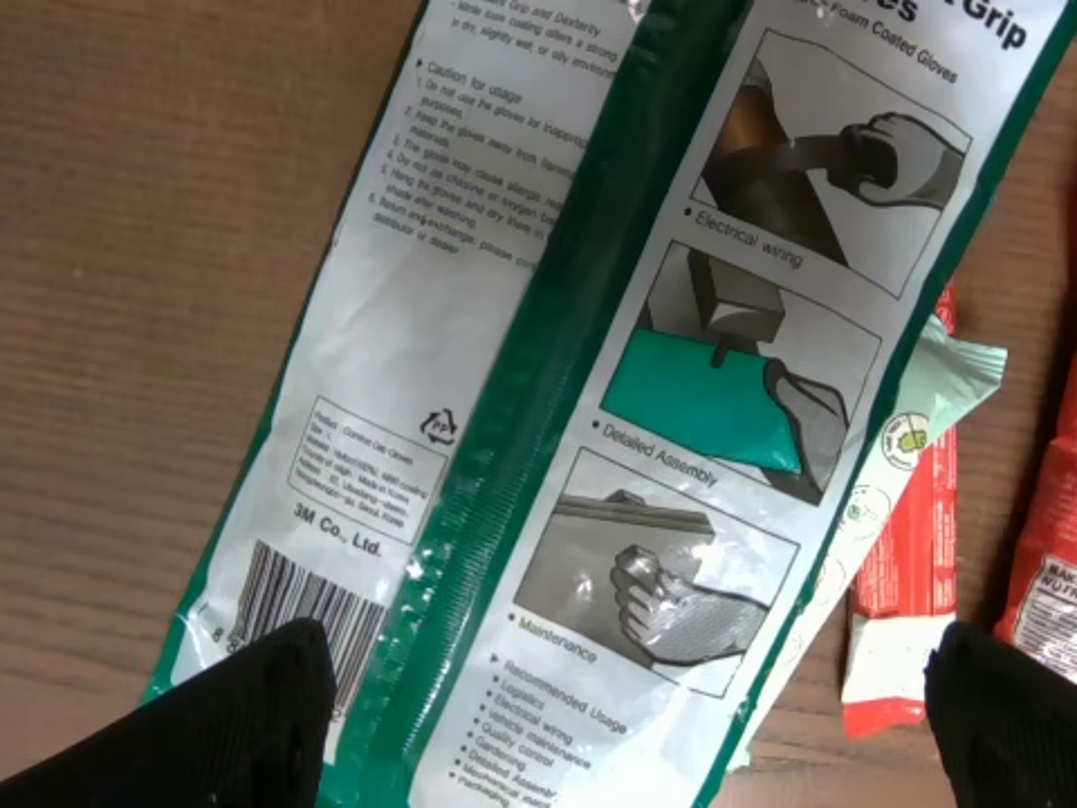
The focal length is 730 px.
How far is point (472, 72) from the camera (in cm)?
15.2
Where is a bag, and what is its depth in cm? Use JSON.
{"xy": [622, 447], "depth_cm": 14.9}
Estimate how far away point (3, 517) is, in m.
0.179
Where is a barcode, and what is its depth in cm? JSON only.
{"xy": [288, 593], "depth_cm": 16.3}
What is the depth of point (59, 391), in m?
0.176
